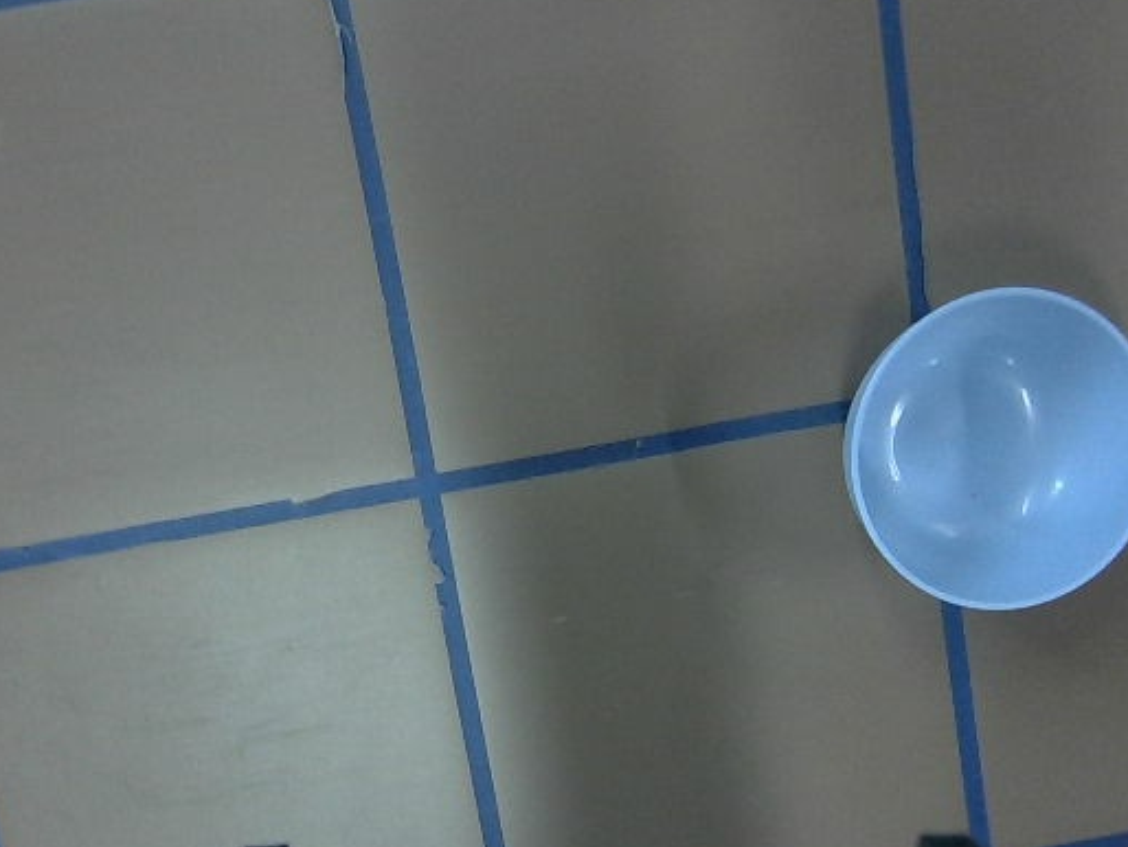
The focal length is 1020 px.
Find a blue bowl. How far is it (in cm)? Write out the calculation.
Position in the image: (1004, 428)
Endpoints: (936, 310), (1074, 587)
Size in pixels = sqrt((1074 - 936)^2 + (587 - 310)^2) = 309 px
Physical size: about 13.4 cm
Depth = focal length * physical size / size in pixels = 1020 * 13.4 / 309 = 44.2 cm
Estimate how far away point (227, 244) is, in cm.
45.7
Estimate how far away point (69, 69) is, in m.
0.444
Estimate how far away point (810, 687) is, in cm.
49.6
